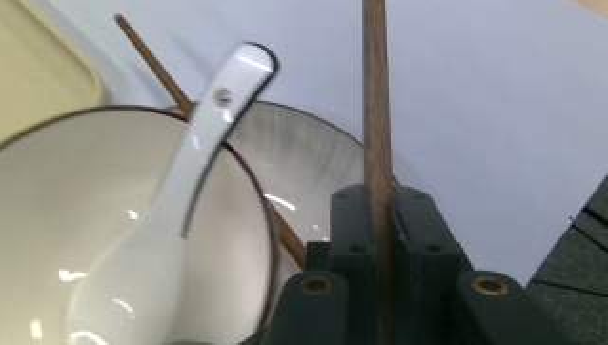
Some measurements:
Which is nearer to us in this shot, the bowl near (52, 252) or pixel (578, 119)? It's the bowl near (52, 252).
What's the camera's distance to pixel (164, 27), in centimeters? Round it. Approximately 26 centimeters.
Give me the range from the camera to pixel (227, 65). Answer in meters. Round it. Pixel (227, 65) sits about 0.13 meters away.
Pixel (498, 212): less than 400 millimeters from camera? yes
